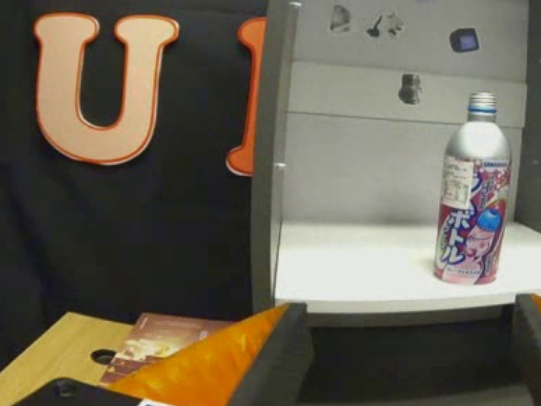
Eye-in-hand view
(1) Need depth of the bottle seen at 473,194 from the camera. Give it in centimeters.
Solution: 36.7 centimetres.
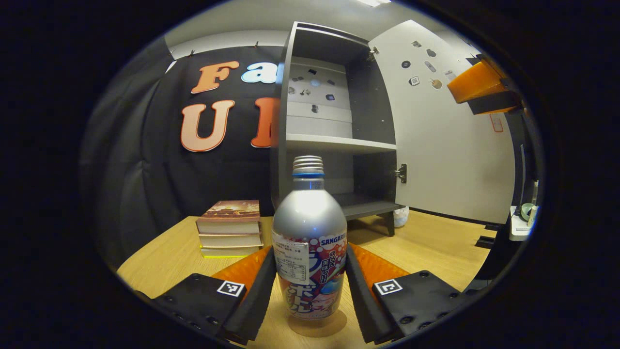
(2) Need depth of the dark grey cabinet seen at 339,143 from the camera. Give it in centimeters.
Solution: 34.6 centimetres.
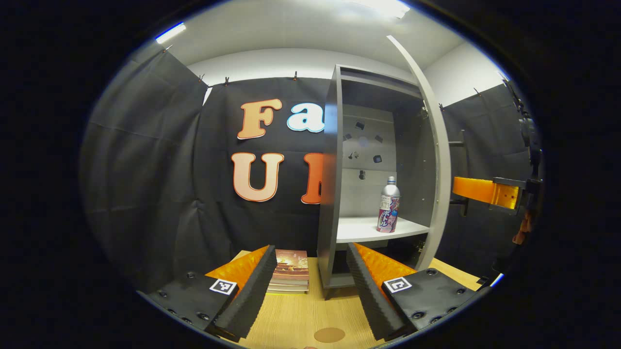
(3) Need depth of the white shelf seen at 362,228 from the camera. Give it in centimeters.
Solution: 48.3 centimetres.
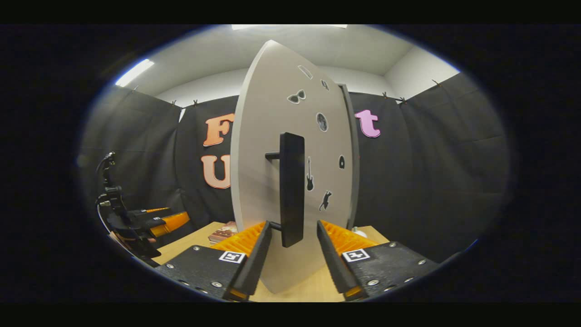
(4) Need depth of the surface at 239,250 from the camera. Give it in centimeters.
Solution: 7.1 centimetres.
